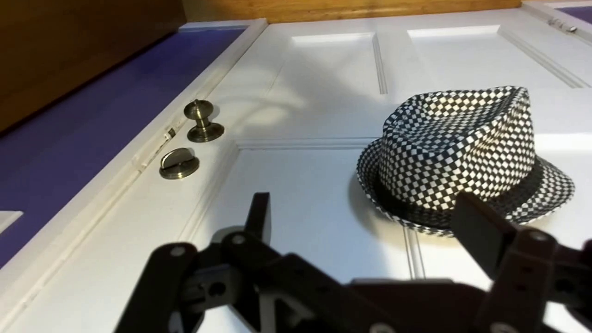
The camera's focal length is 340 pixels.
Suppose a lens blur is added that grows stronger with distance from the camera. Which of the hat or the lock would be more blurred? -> the lock
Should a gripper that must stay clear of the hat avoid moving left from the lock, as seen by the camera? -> no
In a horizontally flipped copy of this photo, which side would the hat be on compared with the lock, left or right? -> left
